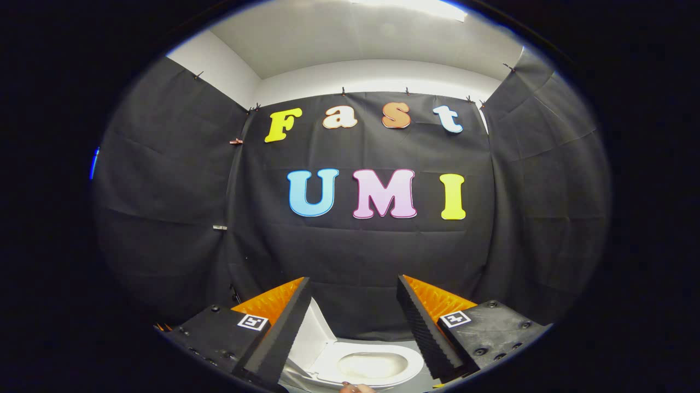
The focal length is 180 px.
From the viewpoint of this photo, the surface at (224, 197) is 1.001 m away.
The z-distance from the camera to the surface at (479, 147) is 0.979 m.
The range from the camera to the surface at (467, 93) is 1.080 m.
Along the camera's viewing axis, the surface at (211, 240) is 0.842 m out.
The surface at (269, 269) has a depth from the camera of 0.959 m.
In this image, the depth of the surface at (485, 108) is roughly 0.929 m.
